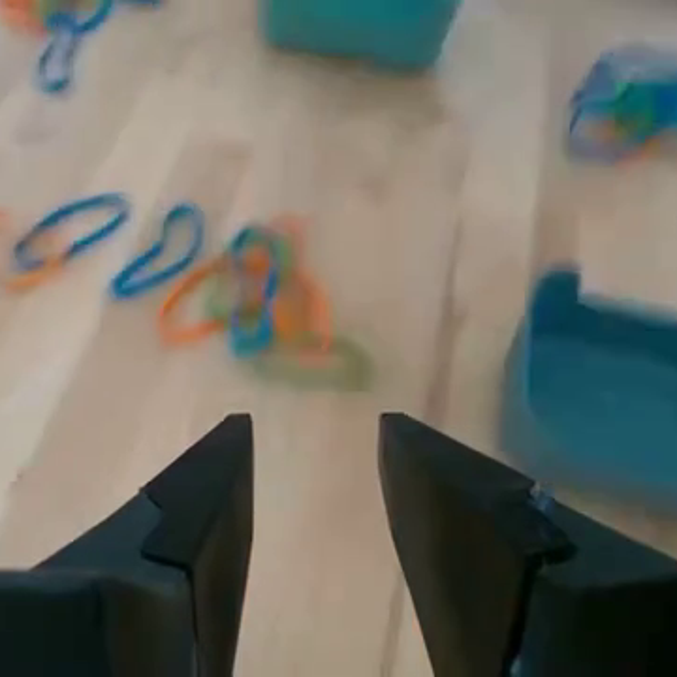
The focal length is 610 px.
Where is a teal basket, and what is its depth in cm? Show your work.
Location: (380, 31)
Opposite edges: (266, 34), (444, 34)
Apparent size = 444 − 266 = 178 px
Actual size ≈ 13.0 cm
Distance from the camera = focal length × actual size ÷ apparent size = 610 × 13.0 ÷ 178 = 44.6 cm
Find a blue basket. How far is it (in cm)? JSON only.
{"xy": [674, 412], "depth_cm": 31.6}
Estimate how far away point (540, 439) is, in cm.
25.3
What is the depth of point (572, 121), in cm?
42.6
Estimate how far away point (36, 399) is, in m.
0.322
